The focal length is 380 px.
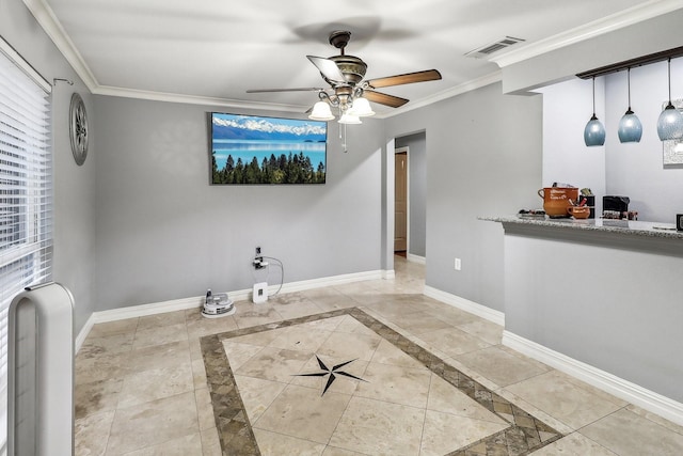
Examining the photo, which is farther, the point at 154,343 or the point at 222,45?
the point at 154,343

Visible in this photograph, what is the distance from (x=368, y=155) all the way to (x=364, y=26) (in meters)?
2.74

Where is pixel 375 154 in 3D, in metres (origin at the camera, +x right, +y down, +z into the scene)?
(0.46, -1.00, 5.20)

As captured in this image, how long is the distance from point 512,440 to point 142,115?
413cm

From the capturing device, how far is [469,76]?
140 inches

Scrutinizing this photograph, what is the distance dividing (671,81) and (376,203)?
3.23 meters

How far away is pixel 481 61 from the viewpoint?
315 cm

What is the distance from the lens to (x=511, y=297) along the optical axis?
304cm

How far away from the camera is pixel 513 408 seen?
2.22 m

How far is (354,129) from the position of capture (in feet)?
16.5

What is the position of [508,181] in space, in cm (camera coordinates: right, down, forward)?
(152, -43, 347)

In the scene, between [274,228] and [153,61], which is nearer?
[153,61]

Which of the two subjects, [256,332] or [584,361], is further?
[256,332]

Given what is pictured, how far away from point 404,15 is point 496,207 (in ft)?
6.61

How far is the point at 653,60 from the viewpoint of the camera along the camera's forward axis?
2.32 metres

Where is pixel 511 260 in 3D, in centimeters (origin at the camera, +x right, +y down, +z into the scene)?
(135, 25, 303)

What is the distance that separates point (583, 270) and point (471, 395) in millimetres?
1122

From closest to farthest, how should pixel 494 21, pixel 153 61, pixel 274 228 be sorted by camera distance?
pixel 494 21, pixel 153 61, pixel 274 228

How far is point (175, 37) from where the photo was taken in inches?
102

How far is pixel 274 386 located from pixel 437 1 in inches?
99.7

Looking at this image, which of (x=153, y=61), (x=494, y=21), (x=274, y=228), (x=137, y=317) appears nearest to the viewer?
(x=494, y=21)

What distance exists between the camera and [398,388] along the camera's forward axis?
2.46m

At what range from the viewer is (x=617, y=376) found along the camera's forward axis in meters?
2.36
